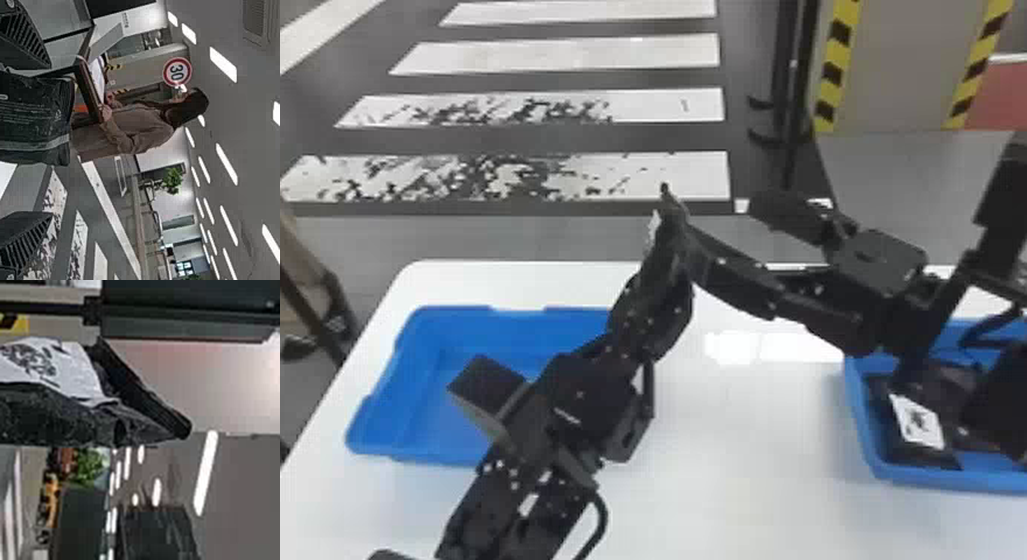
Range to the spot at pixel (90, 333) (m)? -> 2.38 m
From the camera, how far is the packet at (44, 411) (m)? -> 0.26 m
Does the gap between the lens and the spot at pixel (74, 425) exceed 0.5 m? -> Nope
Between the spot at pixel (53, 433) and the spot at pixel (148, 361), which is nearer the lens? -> The spot at pixel (53, 433)
